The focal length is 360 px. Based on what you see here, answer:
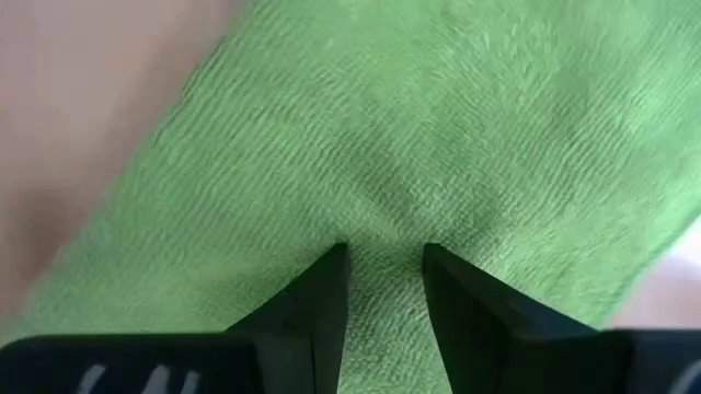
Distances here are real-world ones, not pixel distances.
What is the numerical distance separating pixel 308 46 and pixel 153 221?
6.1cm

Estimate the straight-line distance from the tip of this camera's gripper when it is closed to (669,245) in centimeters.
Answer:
9.2

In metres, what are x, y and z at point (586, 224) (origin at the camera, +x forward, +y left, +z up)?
(0.107, -0.070, -0.008)

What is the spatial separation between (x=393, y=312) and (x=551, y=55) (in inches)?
3.38

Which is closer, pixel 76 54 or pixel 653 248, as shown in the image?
pixel 76 54

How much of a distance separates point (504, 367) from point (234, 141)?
7.9 cm

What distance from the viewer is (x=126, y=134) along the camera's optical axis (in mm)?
91

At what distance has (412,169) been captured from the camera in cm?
9.9

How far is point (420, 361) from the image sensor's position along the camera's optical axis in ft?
0.36

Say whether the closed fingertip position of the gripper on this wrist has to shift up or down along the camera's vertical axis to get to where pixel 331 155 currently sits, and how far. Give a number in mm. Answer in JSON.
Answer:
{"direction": "up", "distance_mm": 30}

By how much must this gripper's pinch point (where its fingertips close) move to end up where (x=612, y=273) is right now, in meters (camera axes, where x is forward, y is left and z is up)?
(0.003, -0.072, -0.005)

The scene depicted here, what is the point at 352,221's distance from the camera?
10.0 centimetres

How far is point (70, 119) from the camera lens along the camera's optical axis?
0.09 m

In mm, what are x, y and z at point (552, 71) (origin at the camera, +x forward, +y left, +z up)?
(100, -56, 36)

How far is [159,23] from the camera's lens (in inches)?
3.48

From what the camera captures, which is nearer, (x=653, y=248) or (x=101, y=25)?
(x=101, y=25)

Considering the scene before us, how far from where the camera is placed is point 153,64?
0.09m

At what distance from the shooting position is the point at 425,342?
0.354 feet

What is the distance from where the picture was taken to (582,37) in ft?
0.33

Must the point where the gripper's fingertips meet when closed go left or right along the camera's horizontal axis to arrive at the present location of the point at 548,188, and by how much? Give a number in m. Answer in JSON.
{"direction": "right", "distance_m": 0.046}

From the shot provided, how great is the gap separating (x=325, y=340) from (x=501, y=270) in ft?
0.21

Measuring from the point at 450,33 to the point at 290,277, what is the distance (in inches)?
3.16

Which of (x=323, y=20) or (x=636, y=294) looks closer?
(x=323, y=20)

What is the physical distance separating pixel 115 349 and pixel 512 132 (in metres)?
0.10

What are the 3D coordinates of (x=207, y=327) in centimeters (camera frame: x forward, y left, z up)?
(10.0, 4.2, -3.7)
